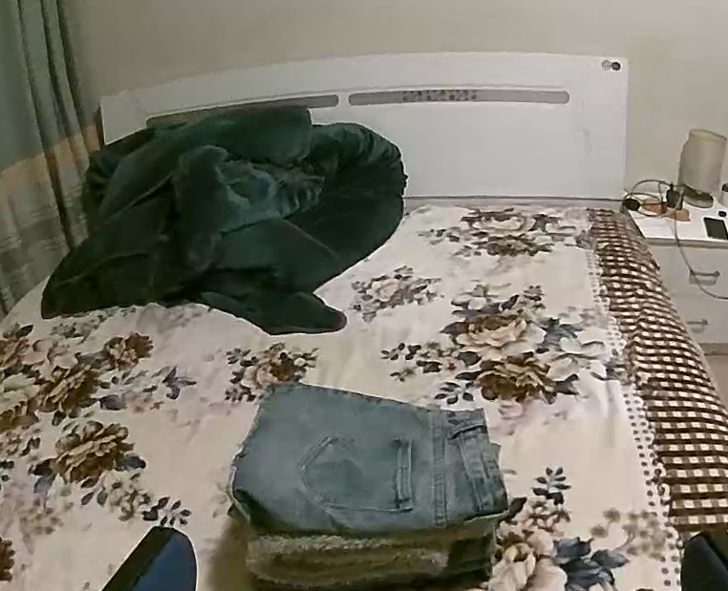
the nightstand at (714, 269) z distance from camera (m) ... 1.65
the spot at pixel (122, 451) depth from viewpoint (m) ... 1.00
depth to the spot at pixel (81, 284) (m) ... 1.47
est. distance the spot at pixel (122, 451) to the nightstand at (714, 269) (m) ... 1.74
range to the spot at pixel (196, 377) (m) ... 1.17
